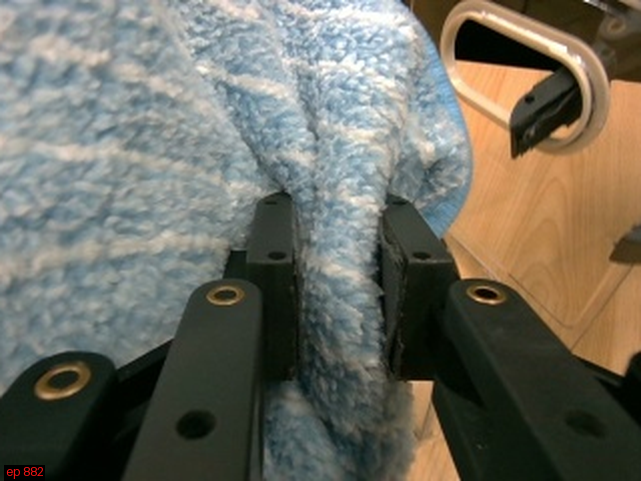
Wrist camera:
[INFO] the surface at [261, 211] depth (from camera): 98 mm
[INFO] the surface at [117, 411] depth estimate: 61 mm
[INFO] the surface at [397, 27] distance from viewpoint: 99 mm
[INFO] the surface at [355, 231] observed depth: 96 mm
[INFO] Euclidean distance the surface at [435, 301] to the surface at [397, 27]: 62 mm
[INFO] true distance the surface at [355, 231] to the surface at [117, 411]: 57 mm
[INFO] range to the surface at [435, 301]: 82 mm
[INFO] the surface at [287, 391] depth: 89 mm
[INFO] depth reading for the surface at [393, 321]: 85 mm
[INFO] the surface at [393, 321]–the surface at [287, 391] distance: 26 mm
